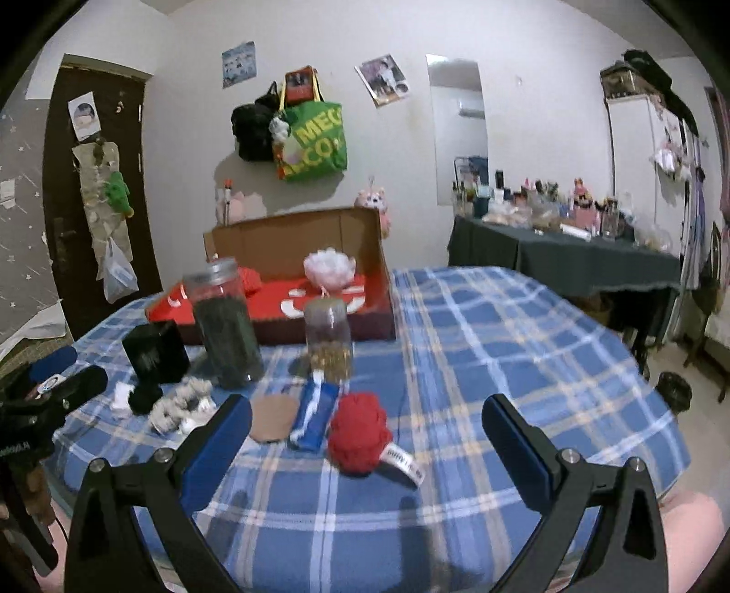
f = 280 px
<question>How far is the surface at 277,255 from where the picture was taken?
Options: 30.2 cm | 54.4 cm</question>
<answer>54.4 cm</answer>
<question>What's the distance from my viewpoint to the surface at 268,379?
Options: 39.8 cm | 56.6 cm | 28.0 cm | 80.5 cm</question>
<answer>28.0 cm</answer>
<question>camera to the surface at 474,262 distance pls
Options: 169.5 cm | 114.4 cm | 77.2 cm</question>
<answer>114.4 cm</answer>
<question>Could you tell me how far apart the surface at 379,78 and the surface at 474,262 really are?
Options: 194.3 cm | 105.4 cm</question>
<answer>105.4 cm</answer>
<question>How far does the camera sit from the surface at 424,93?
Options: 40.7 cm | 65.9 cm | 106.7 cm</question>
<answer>106.7 cm</answer>
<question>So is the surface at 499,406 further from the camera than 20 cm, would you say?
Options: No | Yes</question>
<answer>No</answer>
